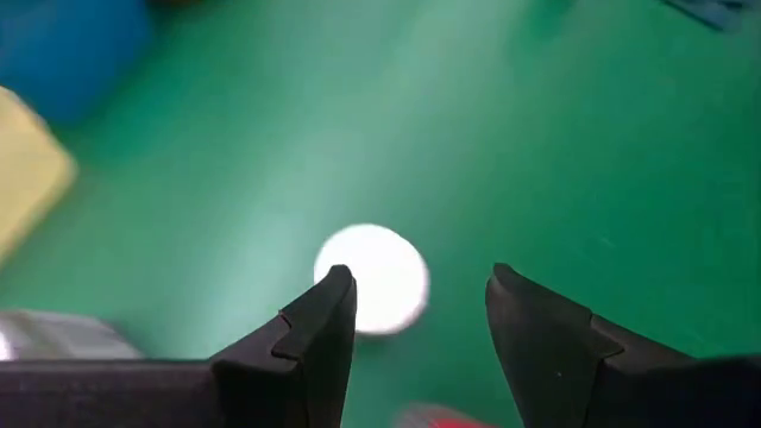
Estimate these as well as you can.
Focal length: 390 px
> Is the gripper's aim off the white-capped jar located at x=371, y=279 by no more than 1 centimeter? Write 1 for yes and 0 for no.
0
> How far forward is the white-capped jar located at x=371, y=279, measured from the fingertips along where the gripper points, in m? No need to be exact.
0.06 meters
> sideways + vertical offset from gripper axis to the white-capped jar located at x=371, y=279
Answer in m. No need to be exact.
left: 0.02 meters, then down: 0.03 meters
